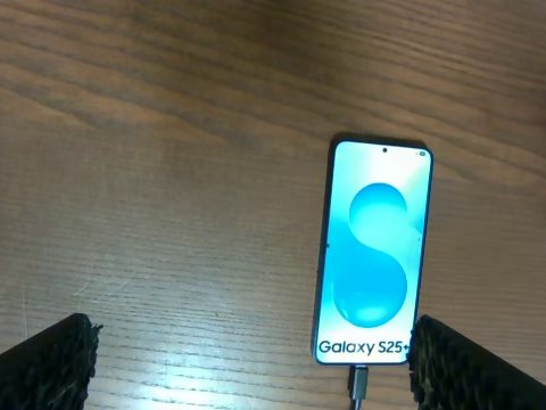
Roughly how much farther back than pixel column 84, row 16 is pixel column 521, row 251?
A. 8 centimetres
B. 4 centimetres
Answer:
A. 8 centimetres
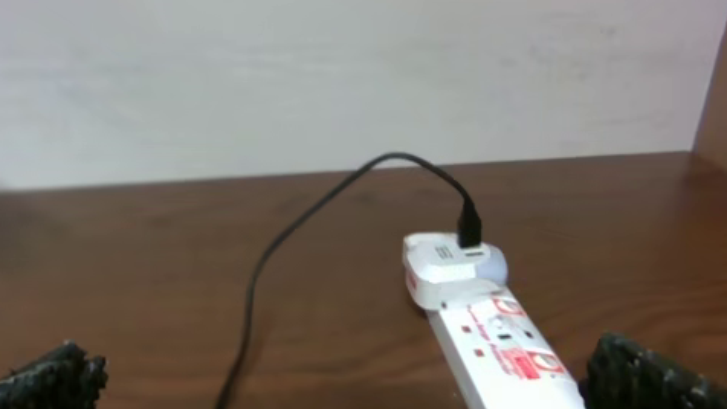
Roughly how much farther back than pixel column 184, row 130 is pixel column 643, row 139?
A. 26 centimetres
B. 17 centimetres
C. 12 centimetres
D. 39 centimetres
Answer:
C. 12 centimetres
